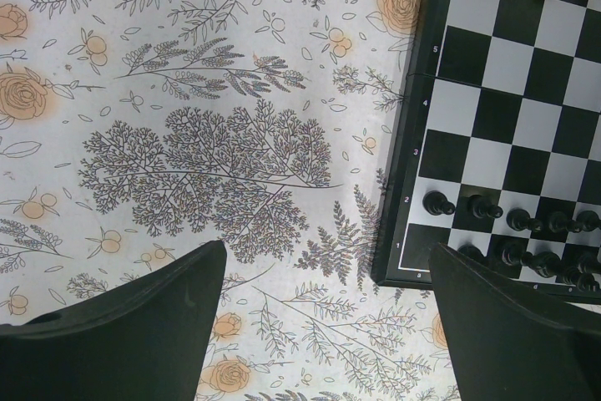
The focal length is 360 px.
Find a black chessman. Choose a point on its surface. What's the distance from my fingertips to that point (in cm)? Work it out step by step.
Where the fingertips would meet: pixel (328, 249), depth ≈ 14.9 cm
Black chessman: pixel (439, 206), depth ≈ 23.6 cm
Forward = object depth - fingertip depth = 23.6 - 14.9 = 8.7 cm
Right of the fingertips ≈ 7.2 cm
Down from the fingertips ≈ -1.7 cm
Straight-line distance = √(forward² + right² + down²) = √(8.7² + 7.2² + (-1.7)²) = 11.4 cm
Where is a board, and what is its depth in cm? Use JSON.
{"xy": [542, 125], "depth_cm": 24.5}
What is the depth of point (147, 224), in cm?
22.8
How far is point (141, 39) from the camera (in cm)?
20.9
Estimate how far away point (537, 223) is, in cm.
24.0
